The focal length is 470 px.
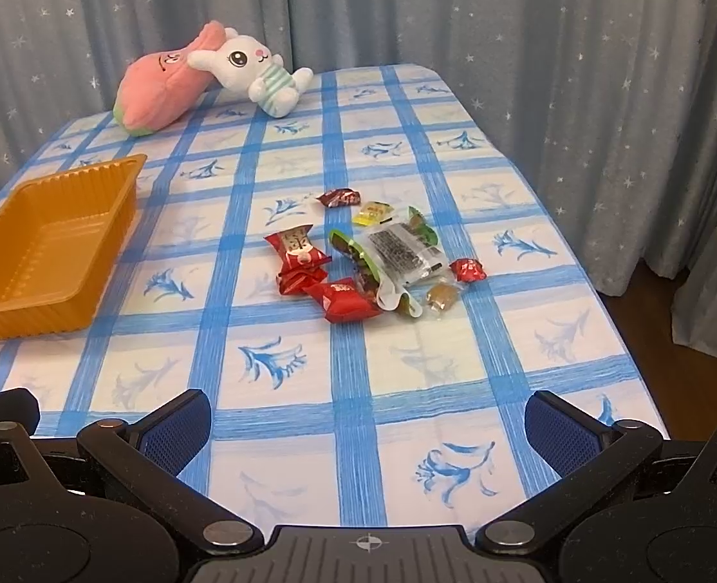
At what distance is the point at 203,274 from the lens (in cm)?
47.2

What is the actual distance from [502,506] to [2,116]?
4.189 ft

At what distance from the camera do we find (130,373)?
15.00 inches

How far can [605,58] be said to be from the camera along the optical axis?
97.6 cm

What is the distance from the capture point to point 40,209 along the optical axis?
558mm

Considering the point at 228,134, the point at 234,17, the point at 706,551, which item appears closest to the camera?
the point at 706,551

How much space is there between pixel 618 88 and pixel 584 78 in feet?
0.312

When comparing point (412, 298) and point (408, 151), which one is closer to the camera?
point (412, 298)

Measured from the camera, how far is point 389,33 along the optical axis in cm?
93.2

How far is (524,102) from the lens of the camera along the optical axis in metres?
1.047

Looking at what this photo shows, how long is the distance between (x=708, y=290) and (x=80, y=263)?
58.18 inches

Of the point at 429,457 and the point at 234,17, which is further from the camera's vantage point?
the point at 234,17

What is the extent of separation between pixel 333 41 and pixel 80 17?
562 mm

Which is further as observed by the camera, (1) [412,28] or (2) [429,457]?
(1) [412,28]

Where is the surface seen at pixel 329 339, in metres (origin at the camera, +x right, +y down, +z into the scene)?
(-0.024, 0.040, 0.397)

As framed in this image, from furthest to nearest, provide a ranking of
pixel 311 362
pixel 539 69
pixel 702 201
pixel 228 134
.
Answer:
pixel 702 201 > pixel 539 69 > pixel 228 134 > pixel 311 362

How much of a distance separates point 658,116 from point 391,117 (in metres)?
0.793

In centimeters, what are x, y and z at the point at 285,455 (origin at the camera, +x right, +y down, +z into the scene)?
(-5.1, 11.4, 31.9)

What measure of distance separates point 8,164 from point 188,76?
0.672 metres

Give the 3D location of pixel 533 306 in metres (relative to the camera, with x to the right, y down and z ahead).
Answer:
(0.153, 0.013, 0.402)

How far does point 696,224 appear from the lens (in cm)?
125.8

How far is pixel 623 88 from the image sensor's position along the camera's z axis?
1.005 meters

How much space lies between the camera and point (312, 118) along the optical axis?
729 millimetres
